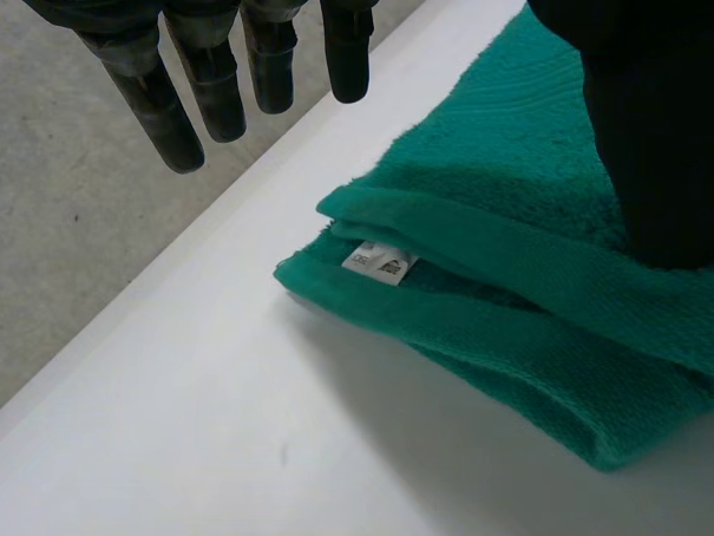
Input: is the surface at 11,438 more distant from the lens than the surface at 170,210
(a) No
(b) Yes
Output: a
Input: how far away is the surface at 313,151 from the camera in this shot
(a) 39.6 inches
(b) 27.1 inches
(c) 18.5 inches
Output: c
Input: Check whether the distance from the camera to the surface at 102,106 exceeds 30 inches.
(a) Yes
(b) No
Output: b
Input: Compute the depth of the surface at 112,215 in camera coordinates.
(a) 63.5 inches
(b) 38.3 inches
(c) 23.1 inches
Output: c
